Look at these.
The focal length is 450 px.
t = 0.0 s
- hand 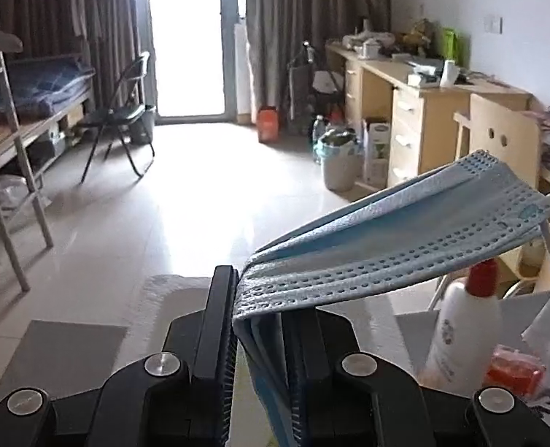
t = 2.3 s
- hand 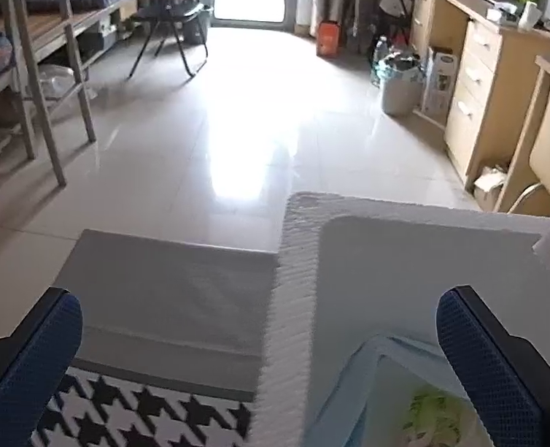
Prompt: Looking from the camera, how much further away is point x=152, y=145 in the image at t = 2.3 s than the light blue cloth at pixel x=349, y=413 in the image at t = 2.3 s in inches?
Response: 69.4 in

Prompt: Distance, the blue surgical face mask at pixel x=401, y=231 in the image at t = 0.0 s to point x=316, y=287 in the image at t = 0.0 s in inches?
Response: 1.2 in

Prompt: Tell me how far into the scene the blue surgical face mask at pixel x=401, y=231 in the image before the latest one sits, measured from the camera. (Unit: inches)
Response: 4.7 in

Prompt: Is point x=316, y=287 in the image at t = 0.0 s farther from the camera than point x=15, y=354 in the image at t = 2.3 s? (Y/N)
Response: Y

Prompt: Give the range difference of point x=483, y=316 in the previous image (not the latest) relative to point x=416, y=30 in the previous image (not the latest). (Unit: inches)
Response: -90.0 in

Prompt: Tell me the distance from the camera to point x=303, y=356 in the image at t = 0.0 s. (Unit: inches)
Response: 3.5 in

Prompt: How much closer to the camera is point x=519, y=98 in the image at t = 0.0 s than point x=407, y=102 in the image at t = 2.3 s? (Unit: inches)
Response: 27.5 in

